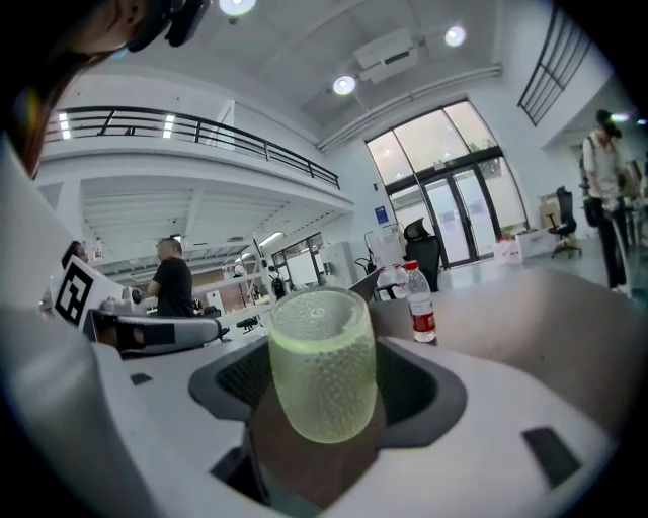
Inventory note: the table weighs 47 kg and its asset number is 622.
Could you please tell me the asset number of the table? The table's asset number is 622.
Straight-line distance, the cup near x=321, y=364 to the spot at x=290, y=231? 5.51 m.
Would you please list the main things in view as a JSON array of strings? ["translucent greenish cup", "bottle with red cap and label", "table", "office chairs", "people", "glass doors and windows", "balcony with dark railing", "ceiling lights", "black-and-white square marker"]
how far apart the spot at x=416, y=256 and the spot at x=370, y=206 3.12 m.
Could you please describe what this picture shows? A wide-angle view from a gripper shows a translucent greenish textured cup in front of a table with a red-labelled bottle, inside a bright, high-ceilinged workspace with a few people and a balcony.
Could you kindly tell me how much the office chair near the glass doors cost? The photo can't show its price.
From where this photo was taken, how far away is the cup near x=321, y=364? 0.06 m.
